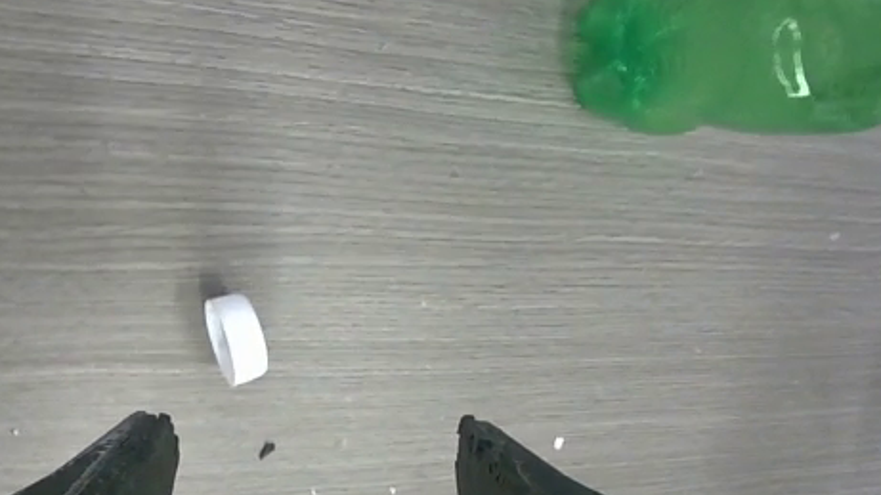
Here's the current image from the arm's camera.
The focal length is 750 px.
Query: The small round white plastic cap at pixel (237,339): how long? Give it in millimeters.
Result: 30 mm
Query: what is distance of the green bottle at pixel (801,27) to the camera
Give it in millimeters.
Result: 198 mm
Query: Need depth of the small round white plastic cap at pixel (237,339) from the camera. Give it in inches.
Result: 9.8 in
